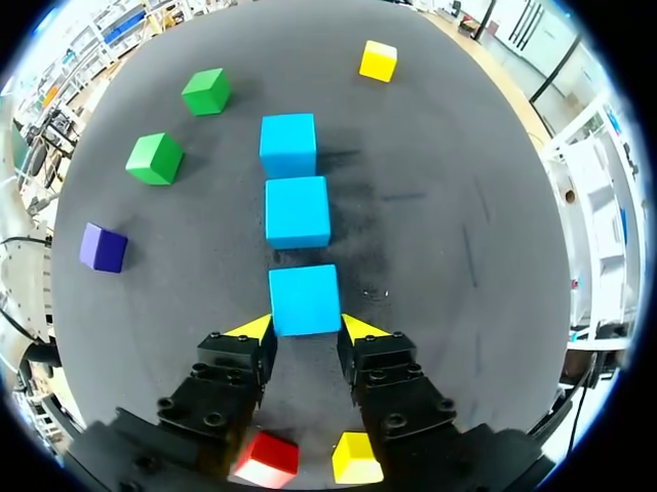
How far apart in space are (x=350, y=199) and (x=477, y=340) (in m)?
0.140

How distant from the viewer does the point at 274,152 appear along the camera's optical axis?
0.347 ft

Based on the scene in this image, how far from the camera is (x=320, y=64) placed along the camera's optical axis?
0.163 metres

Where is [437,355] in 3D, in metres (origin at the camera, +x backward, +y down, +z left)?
(-0.110, 0.076, -0.081)

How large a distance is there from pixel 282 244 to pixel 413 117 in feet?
0.494

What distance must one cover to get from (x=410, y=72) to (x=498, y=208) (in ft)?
0.548

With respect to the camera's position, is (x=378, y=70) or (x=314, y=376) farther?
(x=378, y=70)

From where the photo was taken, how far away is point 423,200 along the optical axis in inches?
5.20

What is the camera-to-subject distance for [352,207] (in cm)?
13.0

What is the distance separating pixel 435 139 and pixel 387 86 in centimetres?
7.0

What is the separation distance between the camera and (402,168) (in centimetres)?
13.7

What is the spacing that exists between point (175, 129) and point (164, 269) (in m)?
0.122

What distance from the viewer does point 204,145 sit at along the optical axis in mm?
140

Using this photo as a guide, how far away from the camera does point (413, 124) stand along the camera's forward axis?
0.147m

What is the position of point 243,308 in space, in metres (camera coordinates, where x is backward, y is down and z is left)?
(-0.116, 0.040, 0.041)

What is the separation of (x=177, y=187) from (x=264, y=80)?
123mm

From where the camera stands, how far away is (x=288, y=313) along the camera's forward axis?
0.089 metres

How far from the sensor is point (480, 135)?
0.149m

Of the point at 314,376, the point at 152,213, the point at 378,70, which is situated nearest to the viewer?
the point at 314,376

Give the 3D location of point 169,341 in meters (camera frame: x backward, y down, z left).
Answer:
(-0.109, 0.069, 0.097)

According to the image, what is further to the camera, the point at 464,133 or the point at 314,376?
the point at 464,133

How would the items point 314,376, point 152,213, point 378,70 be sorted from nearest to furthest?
point 314,376, point 152,213, point 378,70
